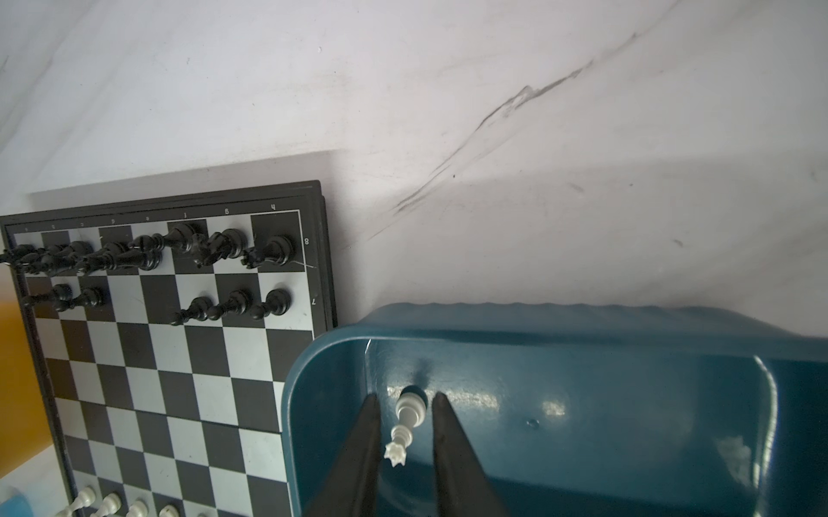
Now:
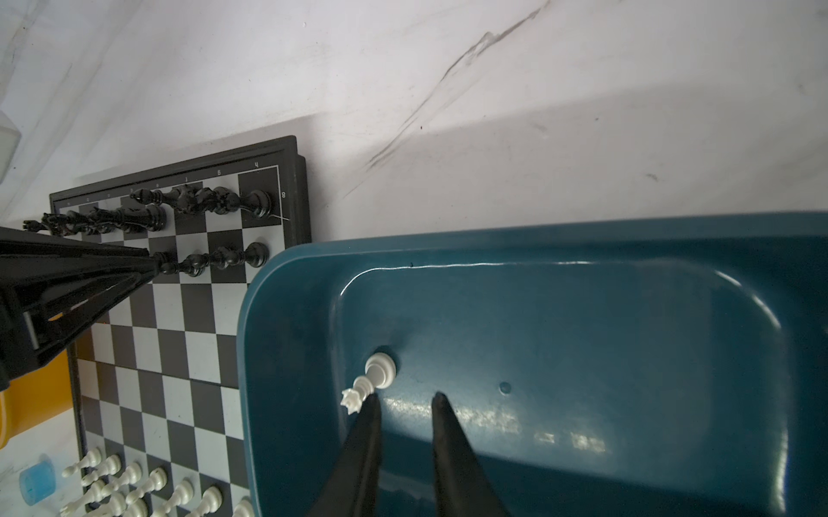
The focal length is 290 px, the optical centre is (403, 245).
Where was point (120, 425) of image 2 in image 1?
[117, 464]
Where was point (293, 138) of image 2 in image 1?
[316, 184]
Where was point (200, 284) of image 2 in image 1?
[209, 327]
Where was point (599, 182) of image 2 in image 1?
[630, 243]
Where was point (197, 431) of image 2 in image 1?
[212, 470]
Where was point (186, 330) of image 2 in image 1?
[194, 373]
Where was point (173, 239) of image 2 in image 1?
[172, 278]
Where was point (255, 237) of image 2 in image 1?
[274, 283]
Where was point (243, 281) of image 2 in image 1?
[261, 326]
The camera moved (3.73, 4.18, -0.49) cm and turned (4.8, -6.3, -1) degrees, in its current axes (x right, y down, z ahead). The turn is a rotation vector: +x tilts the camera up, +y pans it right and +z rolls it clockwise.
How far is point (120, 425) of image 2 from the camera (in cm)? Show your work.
In image 1: (117, 464)
Lens distortion: small, but non-square pixels can throw off triangulation
Depth by eye ≈ 27.2 cm
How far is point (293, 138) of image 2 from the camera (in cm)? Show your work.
In image 1: (316, 184)
Lens distortion: small
With the camera's turn undone = (316, 184) rotated by (-4.8, 6.3, 1) degrees = (352, 209)
Shift in y = 209 - 138 = 71 px
Pixels from centre = 209 - 245 = -36 px
Depth = (focal length × move down - pixels from centre × move ahead) / shift = (290 × 4.18 - (-36) × (-0.49)) / 71 = (1212.2 - 17.64) / 71 = 1194.56 / 71 = 16.8 cm
